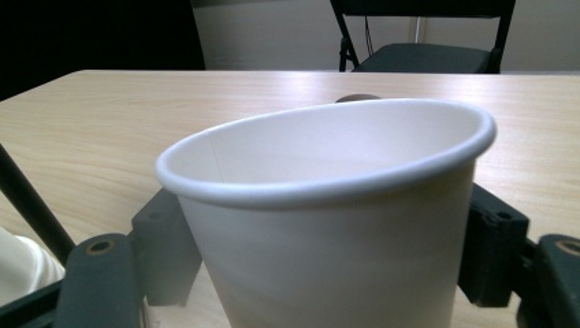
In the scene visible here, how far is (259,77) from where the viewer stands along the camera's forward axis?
39.1 centimetres

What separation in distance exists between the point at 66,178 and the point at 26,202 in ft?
0.666

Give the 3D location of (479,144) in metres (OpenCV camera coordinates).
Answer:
(0.034, -0.004, 0.053)

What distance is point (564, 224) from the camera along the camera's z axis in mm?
154

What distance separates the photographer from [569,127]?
0.217 metres

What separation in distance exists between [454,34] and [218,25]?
3.665 feet

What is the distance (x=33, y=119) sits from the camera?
378 mm

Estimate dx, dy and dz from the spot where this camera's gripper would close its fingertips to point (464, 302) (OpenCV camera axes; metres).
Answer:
(0.066, 0.053, 0.015)

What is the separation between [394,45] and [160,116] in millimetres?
981

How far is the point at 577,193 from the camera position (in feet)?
0.554

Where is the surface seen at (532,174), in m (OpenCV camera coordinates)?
(0.153, 0.007, 0.185)

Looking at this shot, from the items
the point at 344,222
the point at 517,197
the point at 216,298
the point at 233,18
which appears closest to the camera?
the point at 344,222

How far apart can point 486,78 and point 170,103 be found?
349 millimetres

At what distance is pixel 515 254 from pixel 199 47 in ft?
4.723

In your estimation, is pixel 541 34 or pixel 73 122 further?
pixel 541 34

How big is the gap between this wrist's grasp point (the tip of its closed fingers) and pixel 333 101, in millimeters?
206

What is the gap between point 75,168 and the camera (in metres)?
0.267

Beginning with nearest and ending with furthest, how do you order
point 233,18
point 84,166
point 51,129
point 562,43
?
point 84,166, point 51,129, point 562,43, point 233,18

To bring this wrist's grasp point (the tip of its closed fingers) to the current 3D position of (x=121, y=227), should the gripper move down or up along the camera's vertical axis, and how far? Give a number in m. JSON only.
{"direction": "down", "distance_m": 0.036}

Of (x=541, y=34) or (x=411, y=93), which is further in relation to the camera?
(x=541, y=34)

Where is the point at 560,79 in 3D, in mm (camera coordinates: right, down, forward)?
(253, -78, 276)

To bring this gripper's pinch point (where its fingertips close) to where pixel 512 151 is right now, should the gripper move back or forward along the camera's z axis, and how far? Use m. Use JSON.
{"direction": "forward", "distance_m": 0.093}

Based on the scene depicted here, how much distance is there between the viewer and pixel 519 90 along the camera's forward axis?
10.62 inches

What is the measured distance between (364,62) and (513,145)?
85.1 cm

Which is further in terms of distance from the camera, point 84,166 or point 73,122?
point 73,122

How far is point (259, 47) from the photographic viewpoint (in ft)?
5.023

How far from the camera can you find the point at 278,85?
1.176 ft
